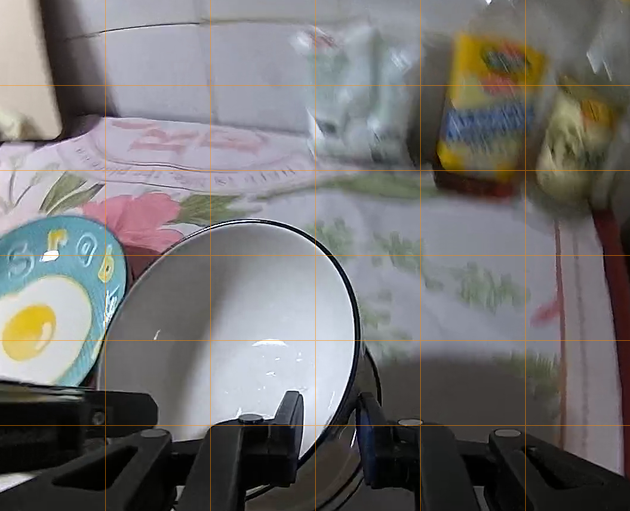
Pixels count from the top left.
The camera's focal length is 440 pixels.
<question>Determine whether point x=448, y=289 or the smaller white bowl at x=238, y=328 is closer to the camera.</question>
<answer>The smaller white bowl at x=238, y=328</answer>
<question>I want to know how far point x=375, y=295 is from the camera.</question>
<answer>~33.1 cm</answer>
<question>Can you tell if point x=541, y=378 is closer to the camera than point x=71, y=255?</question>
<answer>Yes</answer>
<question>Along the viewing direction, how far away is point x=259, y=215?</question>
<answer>~39.2 cm</answer>
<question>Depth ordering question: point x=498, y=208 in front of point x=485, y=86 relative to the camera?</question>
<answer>No</answer>
